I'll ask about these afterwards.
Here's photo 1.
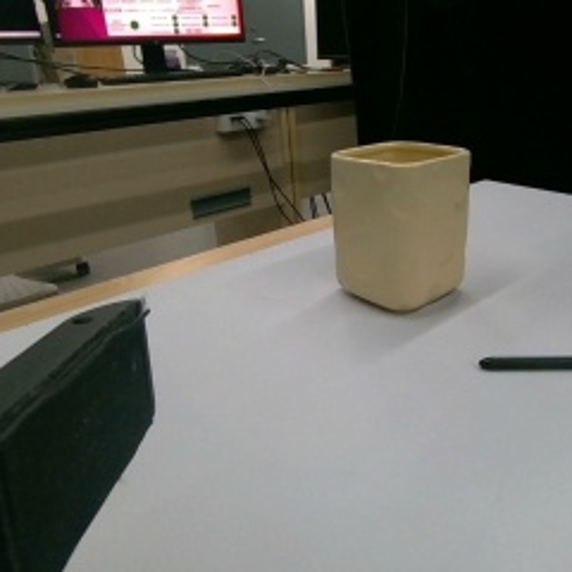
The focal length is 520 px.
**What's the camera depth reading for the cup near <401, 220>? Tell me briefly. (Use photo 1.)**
The cup near <401, 220> has a depth from the camera of 13.5 inches.

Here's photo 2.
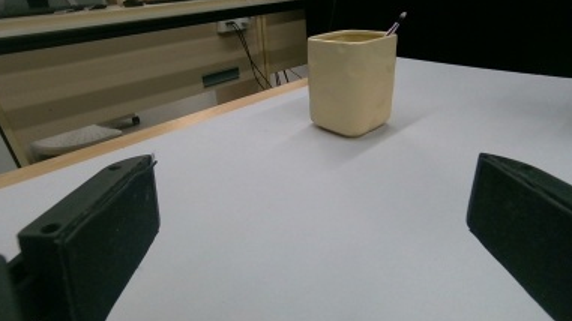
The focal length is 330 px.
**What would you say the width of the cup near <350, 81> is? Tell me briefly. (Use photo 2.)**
For the cup near <350, 81>, the width is 3.9 inches.

